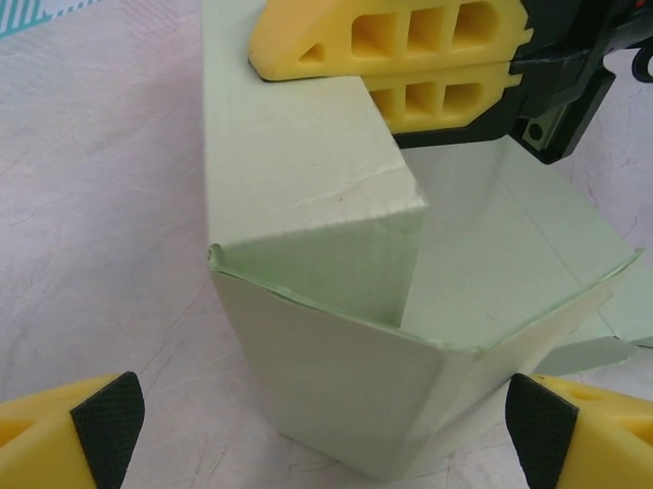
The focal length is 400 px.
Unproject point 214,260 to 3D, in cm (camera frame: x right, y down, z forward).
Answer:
(-1.7, 0.2, 6.6)

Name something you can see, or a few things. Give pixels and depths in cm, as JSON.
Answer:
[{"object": "paper box", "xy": [306, 234], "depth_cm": 6.6}]

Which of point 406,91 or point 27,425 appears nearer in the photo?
point 27,425

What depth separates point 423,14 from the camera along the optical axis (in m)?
0.09

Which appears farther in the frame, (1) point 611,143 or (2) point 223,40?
(1) point 611,143

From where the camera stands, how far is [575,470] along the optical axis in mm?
68

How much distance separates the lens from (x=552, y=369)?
160 mm

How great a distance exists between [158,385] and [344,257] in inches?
4.55

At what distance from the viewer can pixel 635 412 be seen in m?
0.07

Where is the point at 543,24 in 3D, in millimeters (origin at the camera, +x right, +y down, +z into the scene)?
(52, -52, 93)

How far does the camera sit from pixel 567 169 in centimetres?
24.6

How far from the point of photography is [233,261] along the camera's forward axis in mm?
67

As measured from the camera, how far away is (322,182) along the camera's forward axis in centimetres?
7.3

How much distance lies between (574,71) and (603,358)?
4.79 inches

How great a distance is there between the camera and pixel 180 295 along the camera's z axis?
17.8 cm

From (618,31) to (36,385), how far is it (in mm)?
217

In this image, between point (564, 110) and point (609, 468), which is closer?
point (609, 468)

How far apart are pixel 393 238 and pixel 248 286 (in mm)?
27
